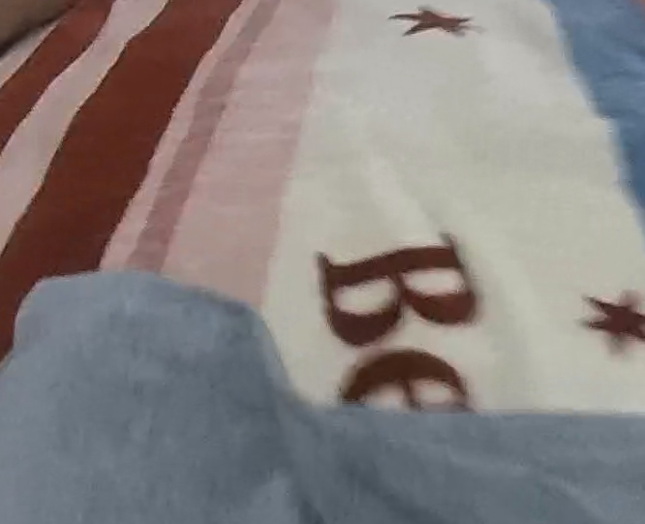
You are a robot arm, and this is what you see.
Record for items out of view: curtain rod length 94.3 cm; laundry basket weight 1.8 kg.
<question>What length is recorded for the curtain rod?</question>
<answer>94.3 cm</answer>
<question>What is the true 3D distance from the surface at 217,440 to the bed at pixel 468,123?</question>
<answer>175 mm.</answer>
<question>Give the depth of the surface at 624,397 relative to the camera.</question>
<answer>150 mm.</answer>
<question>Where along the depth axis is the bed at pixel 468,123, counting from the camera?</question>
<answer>254 mm.</answer>
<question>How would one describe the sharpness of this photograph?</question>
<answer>Soft and somewhat blurry</answer>
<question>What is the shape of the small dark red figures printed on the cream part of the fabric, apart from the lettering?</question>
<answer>They are shaped like pointed stars.</answer>
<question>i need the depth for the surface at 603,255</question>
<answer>189 mm.</answer>
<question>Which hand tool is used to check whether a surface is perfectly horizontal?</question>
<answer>A spirit level</answer>
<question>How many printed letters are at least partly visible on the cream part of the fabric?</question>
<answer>Two letters</answer>
